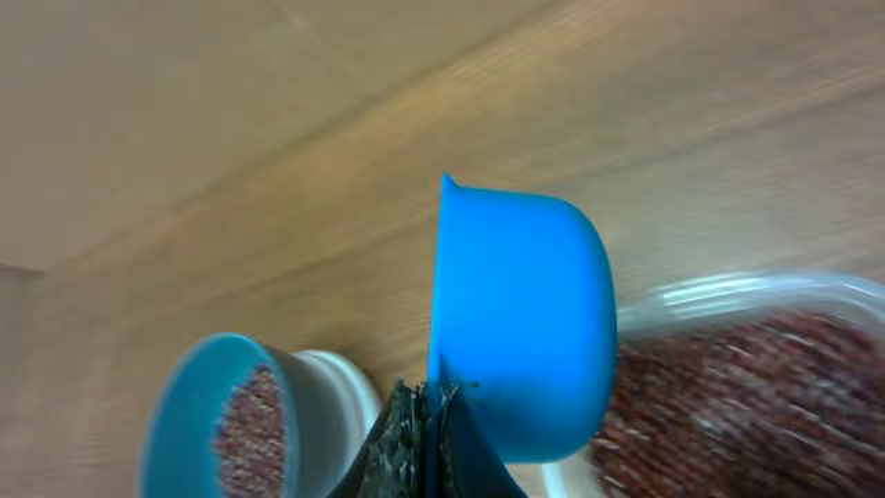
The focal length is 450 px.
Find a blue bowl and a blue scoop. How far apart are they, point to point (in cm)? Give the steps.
Blue bowl: at (180, 462), depth ≈ 35.1 cm
Blue scoop: at (523, 336), depth ≈ 9.8 cm
Gap in the image plane ≈ 26.9 cm
Depth gap = 35.1 − 9.8 = 25.3 cm
Total distance = √(gap in the image plane² + depth gap²) = √(26.9² + 25.3²) = 36.9 cm
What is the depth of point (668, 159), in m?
0.295
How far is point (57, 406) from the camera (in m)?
0.658
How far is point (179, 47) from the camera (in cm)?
39.5
